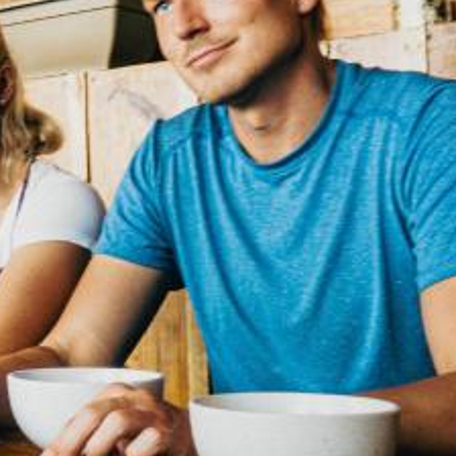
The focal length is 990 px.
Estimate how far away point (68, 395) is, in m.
0.913
